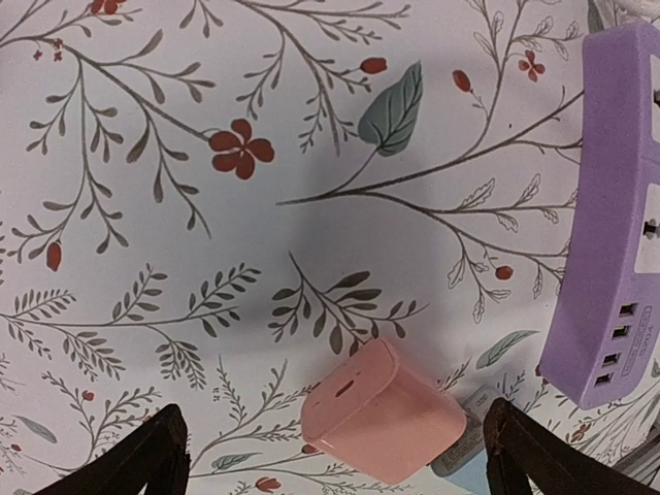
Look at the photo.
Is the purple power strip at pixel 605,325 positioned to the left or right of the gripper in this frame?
Right.
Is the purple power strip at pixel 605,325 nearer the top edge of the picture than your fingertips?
Yes.
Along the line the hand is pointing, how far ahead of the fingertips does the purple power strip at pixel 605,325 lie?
About 1.9 centimeters.
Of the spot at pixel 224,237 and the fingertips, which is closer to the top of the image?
The spot at pixel 224,237.
